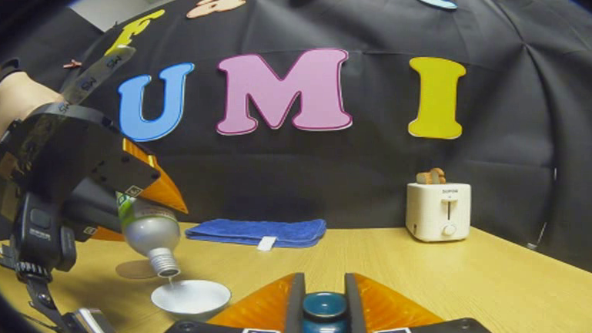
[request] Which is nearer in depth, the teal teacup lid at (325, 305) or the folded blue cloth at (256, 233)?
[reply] Closer: the teal teacup lid
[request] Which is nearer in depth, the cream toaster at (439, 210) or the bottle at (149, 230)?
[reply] Closer: the bottle
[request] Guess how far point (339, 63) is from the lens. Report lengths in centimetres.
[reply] I'd estimate 55 cm.
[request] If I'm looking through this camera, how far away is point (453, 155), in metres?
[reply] Close to 0.54 m.
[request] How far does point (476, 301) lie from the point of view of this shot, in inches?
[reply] Estimated at 6 in.
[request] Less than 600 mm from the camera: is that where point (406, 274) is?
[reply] yes
